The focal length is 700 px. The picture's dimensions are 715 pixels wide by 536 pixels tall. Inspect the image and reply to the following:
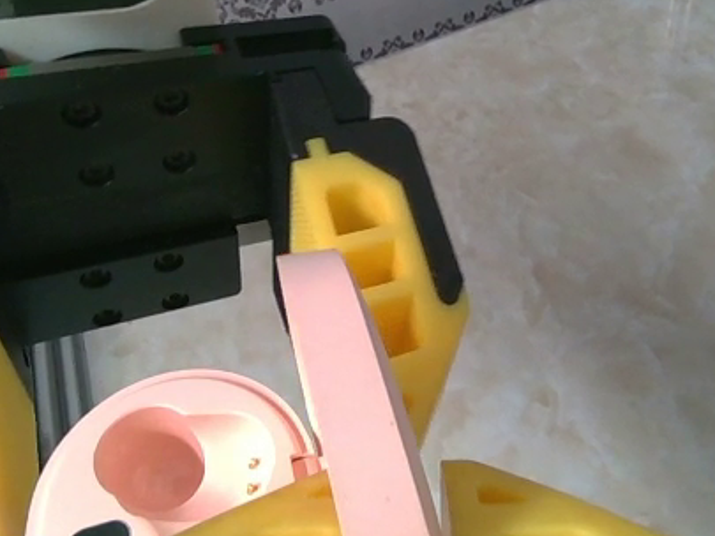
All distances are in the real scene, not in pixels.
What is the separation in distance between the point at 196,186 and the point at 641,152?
0.460 meters

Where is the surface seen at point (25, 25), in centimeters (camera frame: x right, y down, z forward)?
(-6.3, -4.6, 13.4)

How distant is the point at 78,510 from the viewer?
100 mm

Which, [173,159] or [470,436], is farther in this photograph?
[470,436]

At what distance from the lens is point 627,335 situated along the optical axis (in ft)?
1.433

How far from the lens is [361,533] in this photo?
6.5 cm

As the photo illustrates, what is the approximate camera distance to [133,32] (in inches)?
5.63

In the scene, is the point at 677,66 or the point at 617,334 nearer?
the point at 617,334

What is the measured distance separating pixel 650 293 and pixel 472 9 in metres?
0.414

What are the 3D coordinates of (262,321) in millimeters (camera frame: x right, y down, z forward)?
(-65, 37, 496)

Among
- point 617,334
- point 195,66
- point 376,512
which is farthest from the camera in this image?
point 617,334

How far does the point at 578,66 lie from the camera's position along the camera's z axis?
1.970ft

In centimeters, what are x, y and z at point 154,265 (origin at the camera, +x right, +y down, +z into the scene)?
(-4.5, -0.1, 16.0)

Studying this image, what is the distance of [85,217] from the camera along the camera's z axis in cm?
14.8

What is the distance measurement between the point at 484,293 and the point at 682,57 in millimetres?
305

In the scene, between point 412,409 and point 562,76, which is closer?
point 412,409

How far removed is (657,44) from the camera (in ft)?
1.964

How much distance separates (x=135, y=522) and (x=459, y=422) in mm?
344

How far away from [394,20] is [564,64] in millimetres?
194

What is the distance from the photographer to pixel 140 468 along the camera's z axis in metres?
0.108

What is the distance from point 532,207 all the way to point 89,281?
0.408 meters

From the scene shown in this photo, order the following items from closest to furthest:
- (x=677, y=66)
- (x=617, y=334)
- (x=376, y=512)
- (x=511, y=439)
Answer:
(x=376, y=512)
(x=511, y=439)
(x=617, y=334)
(x=677, y=66)

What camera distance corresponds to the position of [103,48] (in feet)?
0.469
